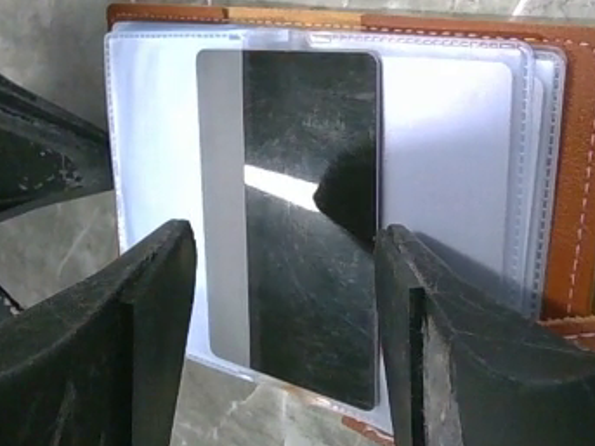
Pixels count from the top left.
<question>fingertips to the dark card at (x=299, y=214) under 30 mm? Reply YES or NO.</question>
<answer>YES</answer>
